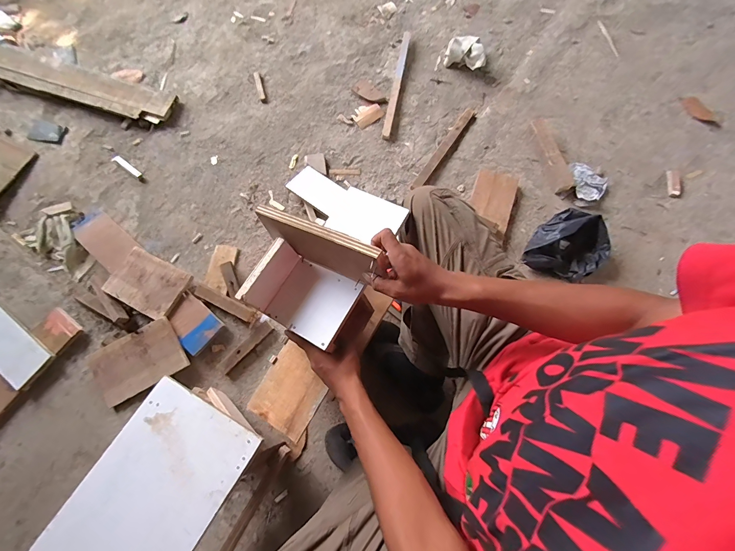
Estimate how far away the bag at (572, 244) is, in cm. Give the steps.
Edges: (524, 248), (611, 248)
Physical span ≈ 23.6 cm
Span in pixels = 611 - 524 = 87 px
Focal length ≈ 330 px
Distance = focal length × physical span / span in pixels = 330 × 23.6 / 87 = 89.5 cm
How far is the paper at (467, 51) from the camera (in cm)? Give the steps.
Edges: (442, 58), (486, 58)
Physical span ≈ 14.8 cm
Span in pixels = 486 - 442 = 44 px
Distance = focal length × physical span / span in pixels = 330 × 14.8 / 44 = 111.0 cm
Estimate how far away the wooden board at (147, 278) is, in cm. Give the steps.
Edges: (118, 267), (178, 301)
Physical span ≈ 18.9 cm
Span in pixels = √((178 - 118)² + (301 - 267)²) = 69 px
Distance = focal length × physical span / span in pixels = 330 × 18.9 / 69 = 90.4 cm
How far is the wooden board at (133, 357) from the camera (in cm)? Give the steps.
Edges: (95, 384), (178, 339)
Physical span ≈ 23.6 cm
Span in pixels = √((178 - 95)² + (384 - 339)²) = 94 px
Distance = focal length × physical span / span in pixels = 330 × 23.6 / 94 = 82.9 cm
